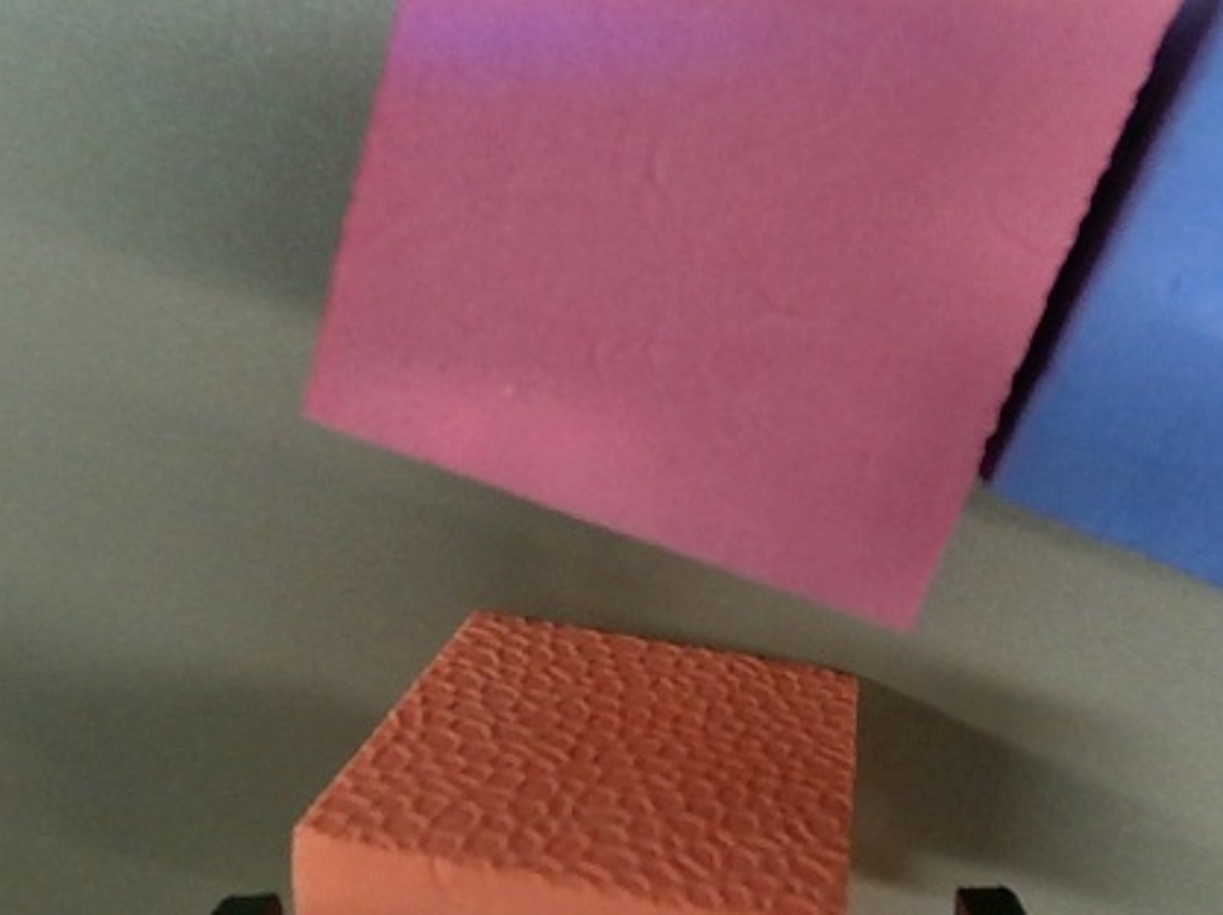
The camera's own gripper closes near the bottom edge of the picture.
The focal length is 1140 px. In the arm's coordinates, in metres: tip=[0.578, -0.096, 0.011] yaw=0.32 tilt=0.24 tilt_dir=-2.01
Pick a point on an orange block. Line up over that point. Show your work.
Orange block: pixel (570, 875)
Where the gripper would land: (624, 904)
Gap right in the image: about 0.003 m
Gap up in the image: about 0.033 m
Image right, in the arm's axes = (cos(yaw), sin(yaw)) = (cos(0.32), sin(0.32)) = (0.949, 0.315)
Image up, in the arm's axes = (-sin(yaw), cos(yaw)) = (-0.315, 0.949)
Move = gap right * image right + gap up * image up = 0.003 * (0.949, 0.315) + 0.033 * (-0.315, 0.949) = (-0.008, 0.032) m
Goal = tip + move = (0.578, -0.096) + (-0.008, 0.032) = (0.570, -0.064) m
Distance to move = sqrt((-0.008)^2 + 0.032^2) = 0.033 m
Lined up already (within 0.02 m)? 0.033 >= 0.02, so no
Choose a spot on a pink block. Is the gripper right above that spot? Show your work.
Pink block: pixel (761, 89)
Where the gripper would land: (624, 904)
Gap right in the image: about 0.024 m
Gap up in the image: about 0.109 m
Image right, in the arm's axes = (cos(yaw), sin(yaw)) = (cos(0.32), sin(0.32)) = (0.949, 0.315)
Image up, in the arm's axes = (-sin(yaw), cos(yaw)) = (-0.315, 0.949)
Move = gap right * image right + gap up * image up = 0.024 * (0.949, 0.315) + 0.109 * (-0.315, 0.949) = (-0.012, 0.111) m
Goal = tip + move = (0.578, -0.096) + (-0.012, 0.111) = (0.566, 0.015) m
Distance to move = sqrt((-0.012)^2 + 0.111^2) = 0.112 m
Lined up (within 0.02 m)? 0.112 >= 0.02, so no
